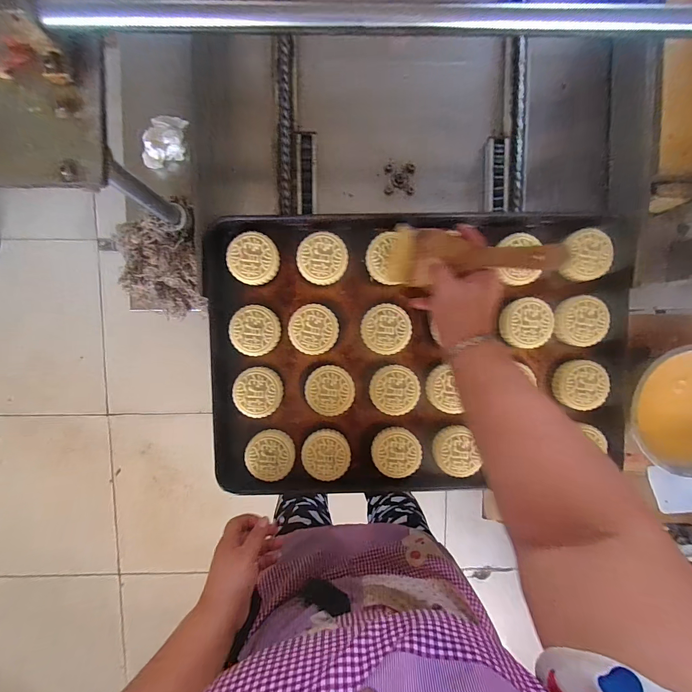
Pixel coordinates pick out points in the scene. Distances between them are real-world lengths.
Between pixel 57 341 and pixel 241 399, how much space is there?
3.627 ft

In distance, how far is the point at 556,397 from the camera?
525mm

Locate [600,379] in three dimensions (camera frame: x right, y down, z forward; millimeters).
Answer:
(369, 49, 507)

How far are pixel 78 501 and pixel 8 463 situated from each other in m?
0.274

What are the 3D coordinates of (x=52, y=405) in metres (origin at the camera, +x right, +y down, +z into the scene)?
(-1.032, 0.213, 1.181)

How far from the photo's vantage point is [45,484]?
125.4 cm

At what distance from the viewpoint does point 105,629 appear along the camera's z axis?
1.441m

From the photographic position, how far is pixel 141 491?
1.211 metres

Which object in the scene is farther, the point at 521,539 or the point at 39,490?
the point at 39,490

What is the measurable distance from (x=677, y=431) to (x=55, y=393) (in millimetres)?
1712

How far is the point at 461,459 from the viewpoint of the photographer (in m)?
0.502

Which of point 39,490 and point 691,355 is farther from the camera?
point 39,490

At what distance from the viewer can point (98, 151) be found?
0.306 m

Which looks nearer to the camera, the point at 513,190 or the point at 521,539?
the point at 521,539

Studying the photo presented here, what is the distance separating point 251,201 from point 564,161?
517 millimetres

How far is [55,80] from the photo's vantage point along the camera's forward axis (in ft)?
0.976

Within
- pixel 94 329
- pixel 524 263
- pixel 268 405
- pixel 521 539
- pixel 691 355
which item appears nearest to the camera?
pixel 521 539

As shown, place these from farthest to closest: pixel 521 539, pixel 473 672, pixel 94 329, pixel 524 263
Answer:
1. pixel 94 329
2. pixel 524 263
3. pixel 521 539
4. pixel 473 672

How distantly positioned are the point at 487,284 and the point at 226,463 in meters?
0.425

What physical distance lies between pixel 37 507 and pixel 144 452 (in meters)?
0.522

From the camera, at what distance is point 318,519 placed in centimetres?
75.9

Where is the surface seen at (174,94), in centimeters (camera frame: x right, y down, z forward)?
(-30.2, -43.9, 60.4)

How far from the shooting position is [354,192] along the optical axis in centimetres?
53.4
